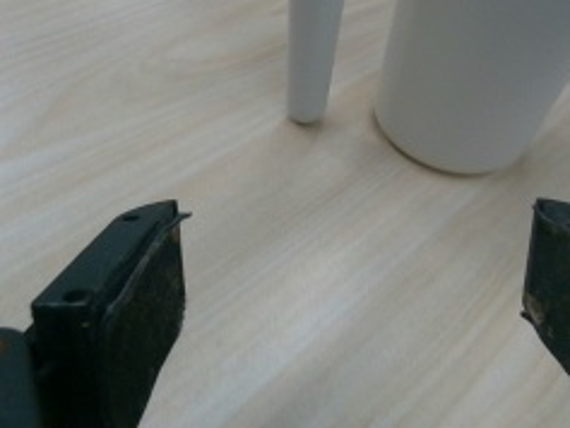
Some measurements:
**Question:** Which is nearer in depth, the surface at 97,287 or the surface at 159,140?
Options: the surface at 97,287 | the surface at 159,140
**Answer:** the surface at 97,287

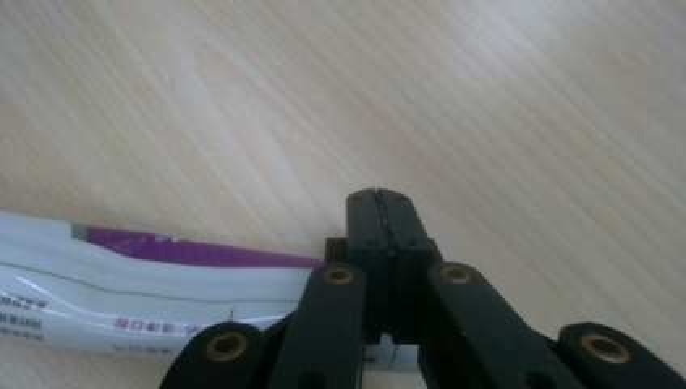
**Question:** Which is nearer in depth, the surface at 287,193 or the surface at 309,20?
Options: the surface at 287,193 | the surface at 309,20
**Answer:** the surface at 287,193

